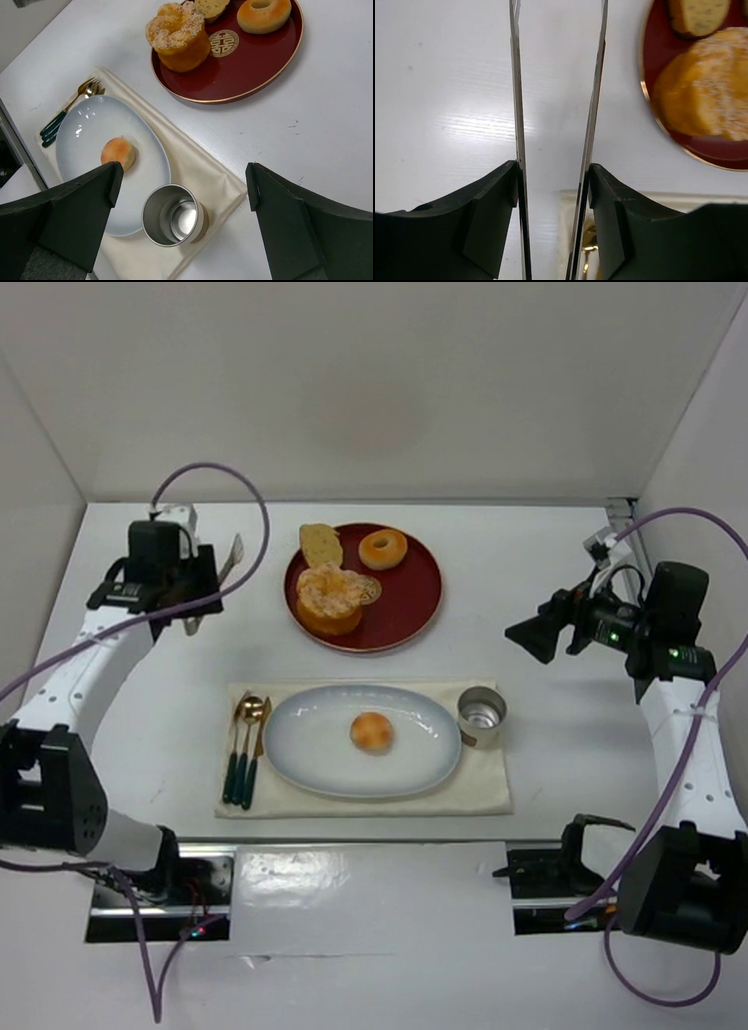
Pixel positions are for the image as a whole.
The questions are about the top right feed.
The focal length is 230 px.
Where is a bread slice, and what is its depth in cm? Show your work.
Position in the image: (698, 14)
Opposite edges: (671, 19), (724, 19)
Span in pixels = 724 − 671 = 53 px
Real span ≈ 6.5 cm
Depth = focal length × real span / span in pixels = 230 × 6.5 / 53 = 28.2 cm
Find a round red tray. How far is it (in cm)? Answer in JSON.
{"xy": [660, 52], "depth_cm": 29.6}
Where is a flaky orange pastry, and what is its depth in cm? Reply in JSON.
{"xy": [707, 87], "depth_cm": 22.8}
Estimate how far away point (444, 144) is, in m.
0.290
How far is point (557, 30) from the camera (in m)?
0.294
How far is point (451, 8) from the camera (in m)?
0.282
